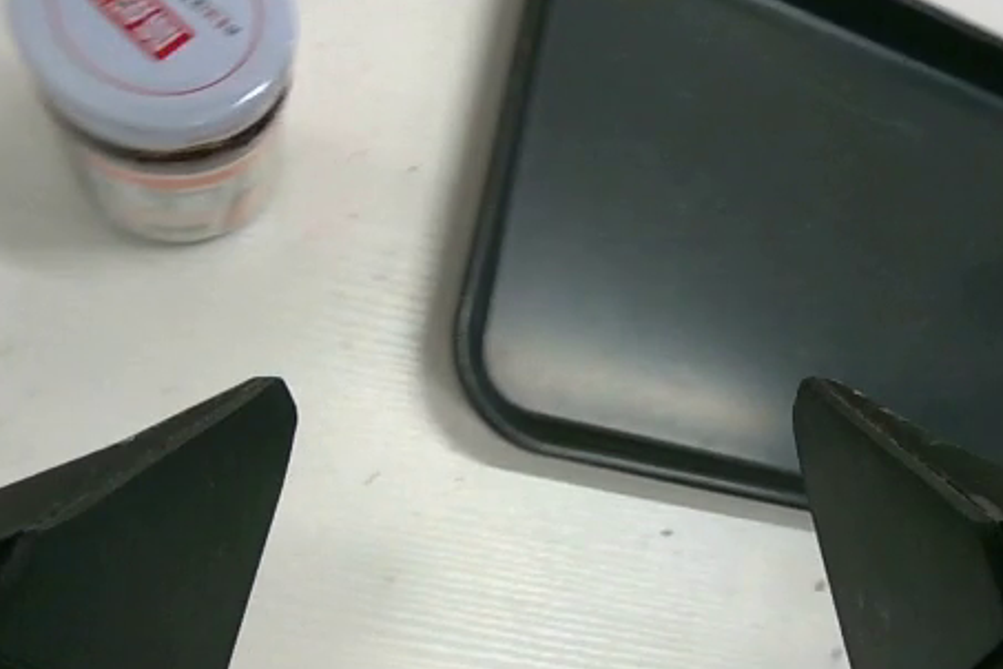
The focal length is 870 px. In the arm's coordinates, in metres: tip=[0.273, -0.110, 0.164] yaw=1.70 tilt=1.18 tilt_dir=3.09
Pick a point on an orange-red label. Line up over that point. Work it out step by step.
Orange-red label: at (129, 3)
Spot straight below the gripper: (373, 465)
Offset right in the image ≈ -0.079 m
Offset up in the image ≈ 0.093 m
Image right, in the arm's axes = (cos(yaw), sin(yaw)) = (cos(1.70), sin(1.70)) = (-0.129, 0.992)
Image up, in the arm's axes = (-sin(yaw), cos(yaw)) = (-0.992, -0.129)
Move = offset right × image right + offset up × image up = -0.079 × (-0.129, 0.992) + 0.093 × (-0.992, -0.129) = (-0.082, -0.090) m
Target = tip + move = (0.273, -0.110) + (-0.082, -0.090) = (0.191, -0.200) m
Length of the move = √((-0.082)² + (-0.090)²) = 0.122 m
Lined up already (within 0.02 m)? 0.122 ≥ 0.02, so no
